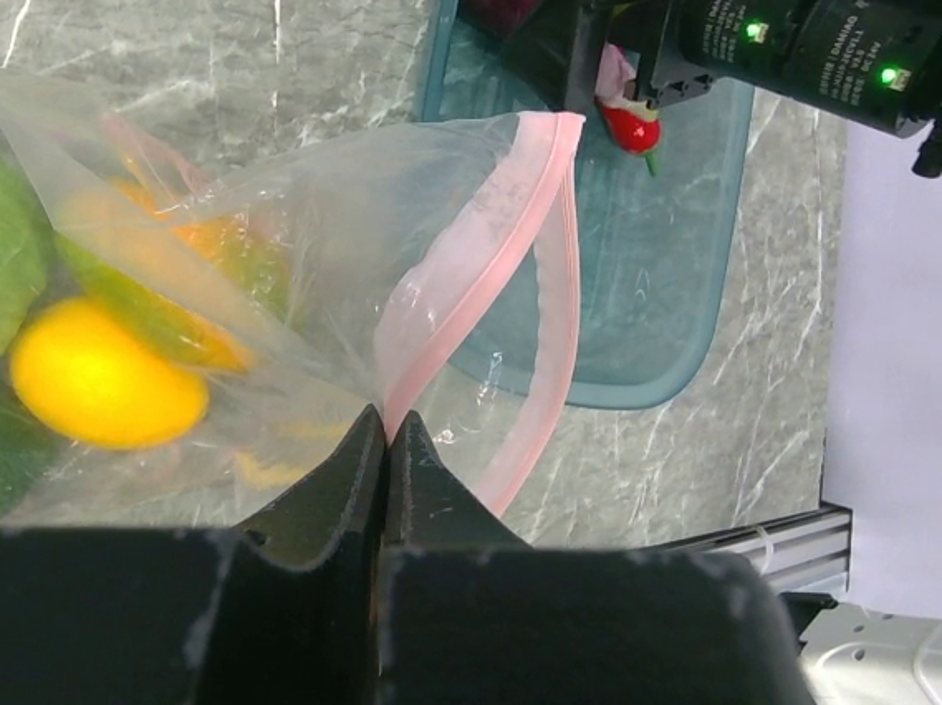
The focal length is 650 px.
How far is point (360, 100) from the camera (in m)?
0.393
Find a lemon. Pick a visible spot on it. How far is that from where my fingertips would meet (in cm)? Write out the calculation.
Where the fingertips would meet: pixel (395, 422), depth ≈ 14.9 cm
Lemon: pixel (90, 381), depth ≈ 27.3 cm
Forward = object depth - fingertip depth = 27.3 - 14.9 = 12.4 cm
Right of the fingertips ≈ -13.5 cm
Down from the fingertips ≈ -0.2 cm
Distance = √(forward² + right² + down²) = √(12.4² + (-13.5)² + (-0.2)²) = 18.3 cm
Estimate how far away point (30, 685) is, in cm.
2.9
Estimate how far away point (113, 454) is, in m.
0.321
